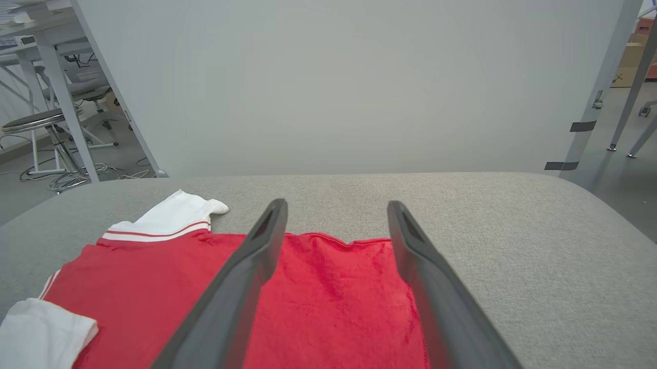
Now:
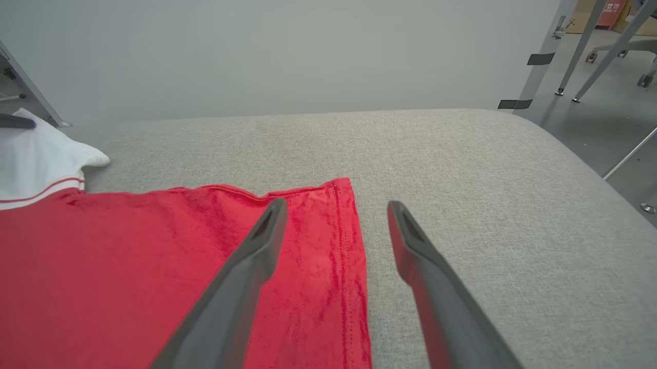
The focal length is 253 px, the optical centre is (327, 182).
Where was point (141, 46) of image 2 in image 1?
[234, 116]
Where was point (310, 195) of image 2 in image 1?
[385, 244]
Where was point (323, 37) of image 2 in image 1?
[381, 110]
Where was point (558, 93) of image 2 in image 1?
[611, 149]
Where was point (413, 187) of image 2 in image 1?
[471, 243]
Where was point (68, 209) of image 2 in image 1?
[200, 244]
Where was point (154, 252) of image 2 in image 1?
[271, 281]
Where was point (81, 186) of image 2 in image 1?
[209, 228]
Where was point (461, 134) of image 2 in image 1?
[510, 197]
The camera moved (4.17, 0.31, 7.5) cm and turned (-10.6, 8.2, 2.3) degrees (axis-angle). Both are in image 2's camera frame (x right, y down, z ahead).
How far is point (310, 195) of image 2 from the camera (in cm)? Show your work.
Match in image 1: (385, 244)
Lens distortion: small
With the camera's turn undone = (385, 244) rotated by (10.6, -8.2, -2.3) degrees = (348, 194)
Parallax in x = 348 − 310 = 38 px
Pixels from centre = 348 − 327 = 21 px
Depth = (focal length × move right − pixels from centre × move ahead) / parallax = (253 × 4.17 − 21 × 7.5) / 38 = (1055.01 − 157.5) / 38 = 897.51 / 38 = 23.6 cm
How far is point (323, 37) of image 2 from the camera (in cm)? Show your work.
Match in image 1: (381, 110)
Lens distortion: small
With the camera's turn undone = (381, 110) rotated by (10.6, -8.2, -2.3) degrees = (342, 56)
Parallax in x = 342 − 323 = 19 px
Pixels from centre = 342 − 327 = 15 px
Depth = (focal length × move right − pixels from centre × move ahead) / parallax = (253 × 4.17 − 15 × 7.5) / 19 = (1055.01 − 112.5) / 19 = 942.51 / 19 = 49.6 cm
